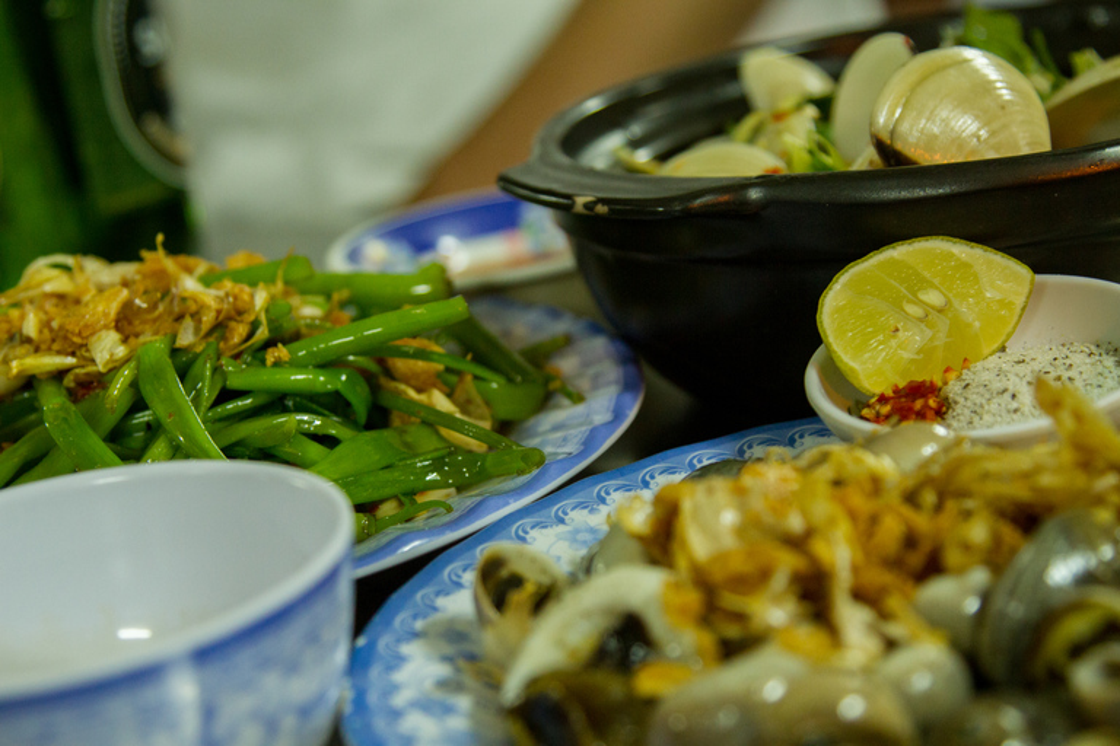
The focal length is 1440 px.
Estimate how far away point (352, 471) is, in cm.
36.1
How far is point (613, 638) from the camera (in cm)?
26.1
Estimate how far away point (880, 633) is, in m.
0.254
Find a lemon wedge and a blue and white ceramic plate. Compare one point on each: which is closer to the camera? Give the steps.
Lemon wedge: at (920, 311), depth ≈ 33.5 cm
Blue and white ceramic plate: at (444, 621), depth ≈ 29.7 cm
Compare the depths: 29.7 < 33.5
Closer to the camera: blue and white ceramic plate
